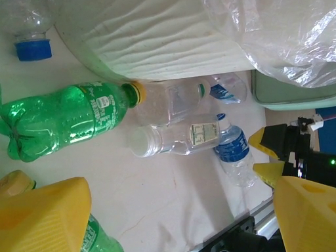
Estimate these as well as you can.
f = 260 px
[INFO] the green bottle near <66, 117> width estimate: 5.3 cm.
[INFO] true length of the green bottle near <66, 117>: 14.7 cm.
